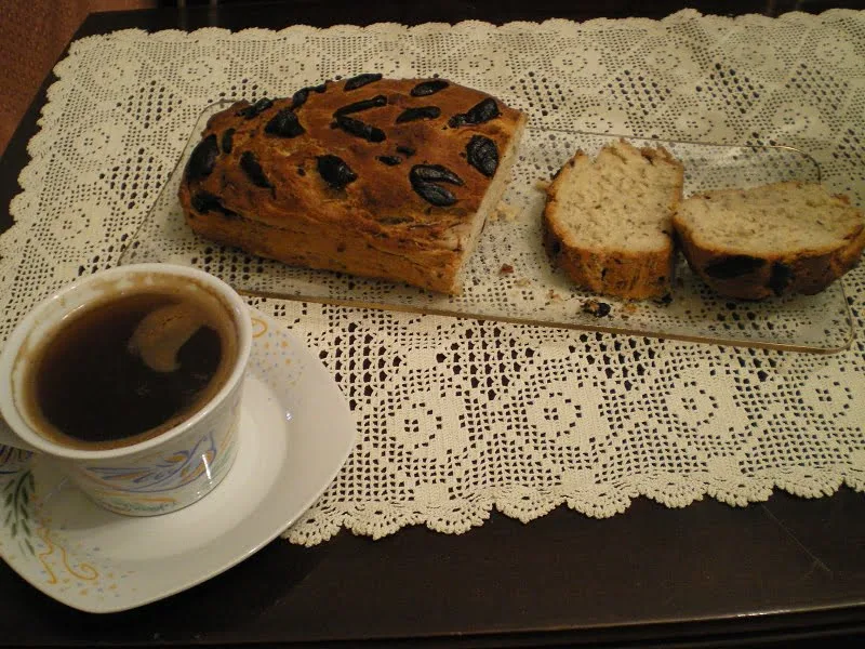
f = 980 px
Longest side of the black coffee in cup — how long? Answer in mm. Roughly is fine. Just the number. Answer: 81
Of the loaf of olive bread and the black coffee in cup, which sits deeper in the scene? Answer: loaf of olive bread
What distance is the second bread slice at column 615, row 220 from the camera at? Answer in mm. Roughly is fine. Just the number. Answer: 484
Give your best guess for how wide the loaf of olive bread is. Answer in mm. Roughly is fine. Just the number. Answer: 92
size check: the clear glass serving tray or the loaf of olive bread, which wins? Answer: clear glass serving tray
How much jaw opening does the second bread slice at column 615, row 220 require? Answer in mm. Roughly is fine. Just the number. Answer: 76
